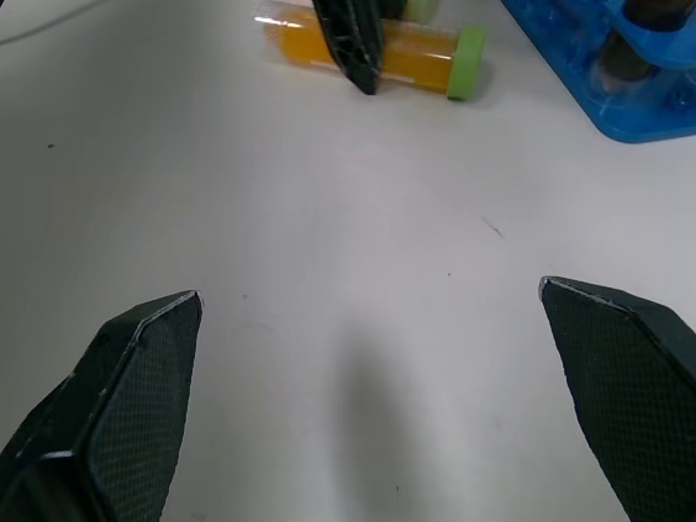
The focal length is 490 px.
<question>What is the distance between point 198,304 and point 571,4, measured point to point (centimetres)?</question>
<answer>25.4 cm</answer>
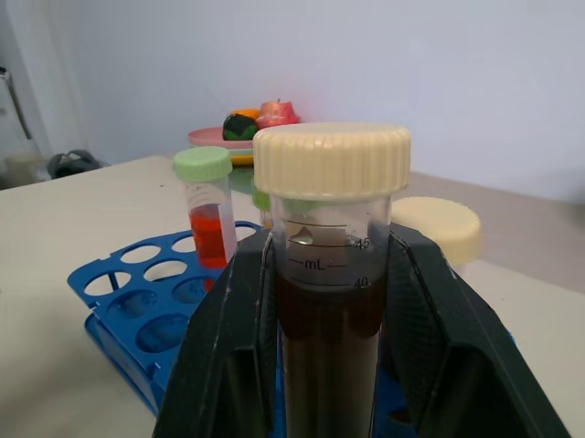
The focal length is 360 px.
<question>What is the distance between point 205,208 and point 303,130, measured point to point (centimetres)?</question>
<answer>15.0 cm</answer>
